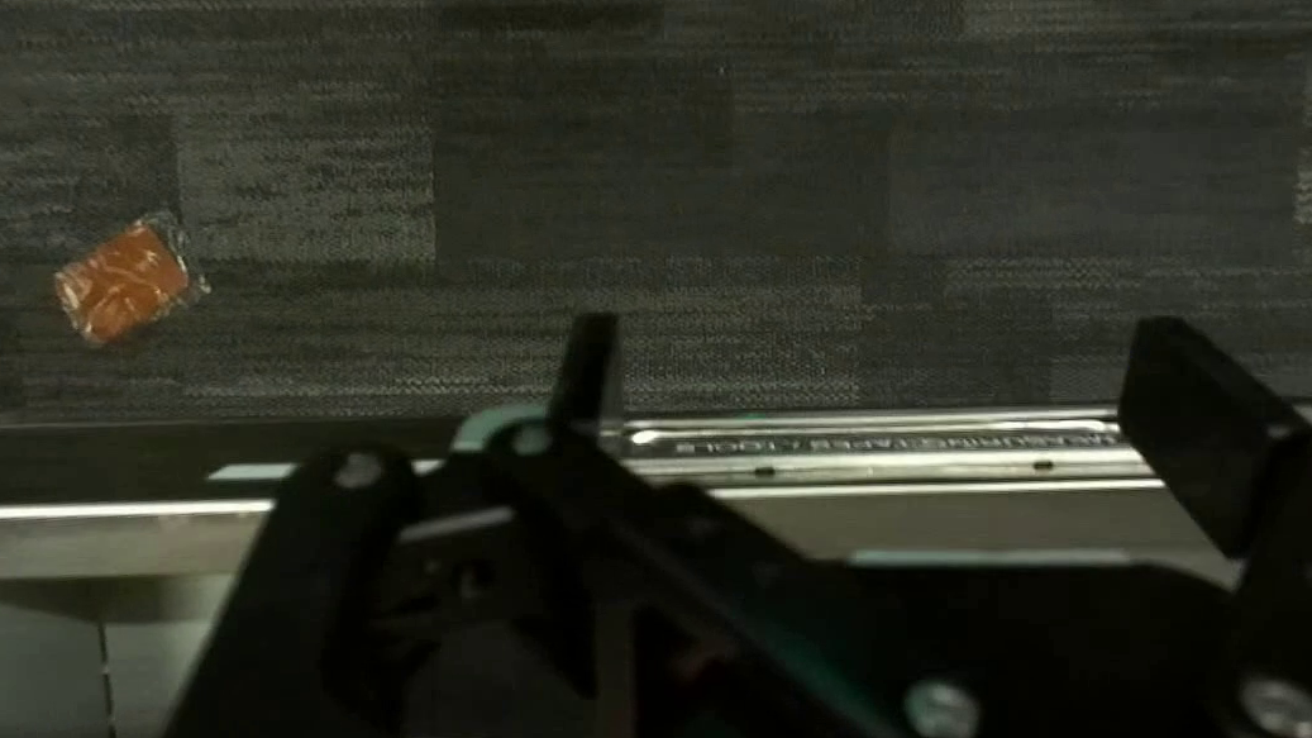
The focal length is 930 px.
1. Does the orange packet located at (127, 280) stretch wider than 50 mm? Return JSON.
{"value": true}
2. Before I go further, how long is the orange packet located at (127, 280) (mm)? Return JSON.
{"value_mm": 176}
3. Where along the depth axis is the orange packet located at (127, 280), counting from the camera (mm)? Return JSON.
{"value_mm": 1197}
